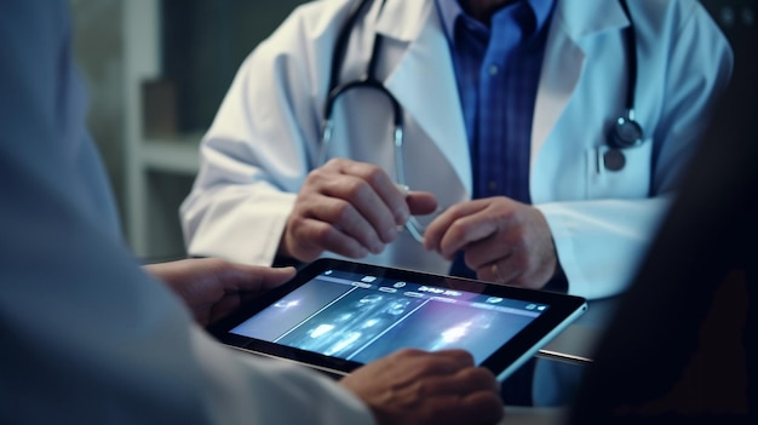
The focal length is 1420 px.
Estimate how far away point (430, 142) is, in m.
1.398
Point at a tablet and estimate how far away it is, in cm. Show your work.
Position in the image: (394, 317)
Edge pixels: (208, 328), (586, 306)
Apparent size = √((586 − 208)² + (328 − 306)²) = 379 px
True size ≈ 25.0 cm
Depth = focal length × true size ÷ apparent size = 1420 × 25.0 ÷ 379 = 93.7 cm
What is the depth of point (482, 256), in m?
1.169
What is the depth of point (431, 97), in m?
1.404
